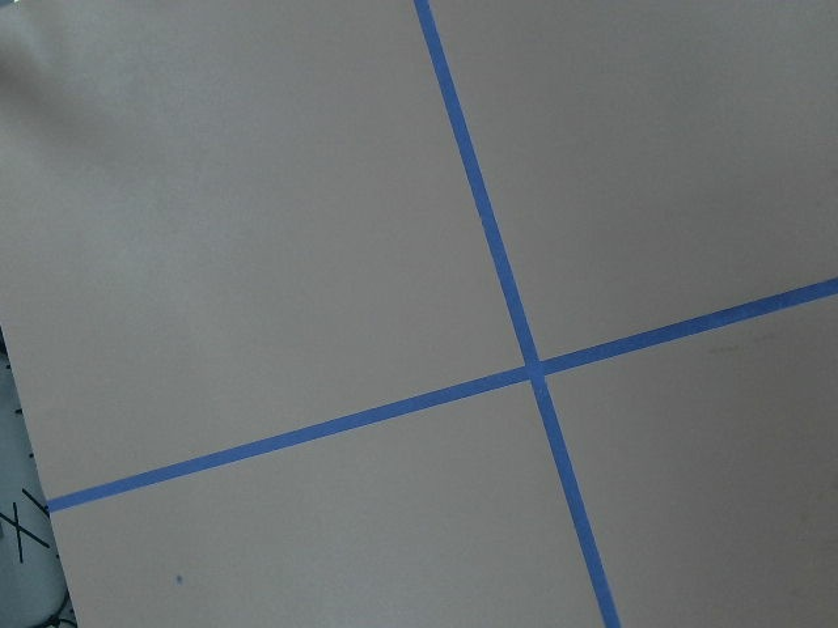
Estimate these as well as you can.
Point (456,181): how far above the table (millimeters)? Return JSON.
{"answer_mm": 0}
